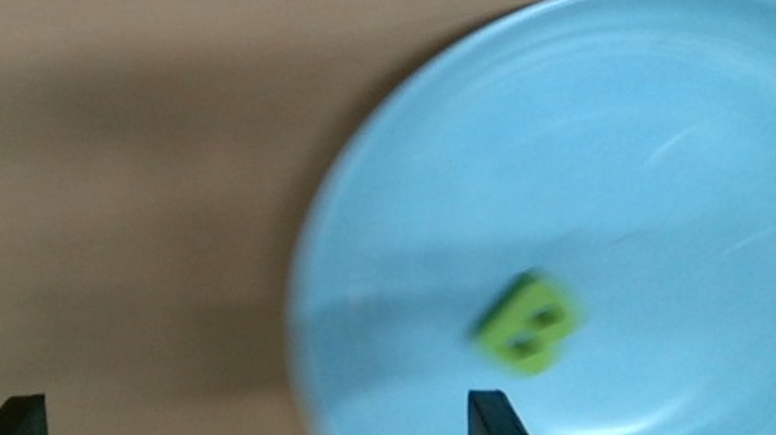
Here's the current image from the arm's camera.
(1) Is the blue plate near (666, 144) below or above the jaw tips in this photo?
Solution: above
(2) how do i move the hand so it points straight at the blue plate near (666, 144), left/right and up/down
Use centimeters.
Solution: 12.1 centimetres to the right and 5.4 centimetres up
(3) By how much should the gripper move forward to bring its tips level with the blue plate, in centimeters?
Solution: about 5.6 centimetres
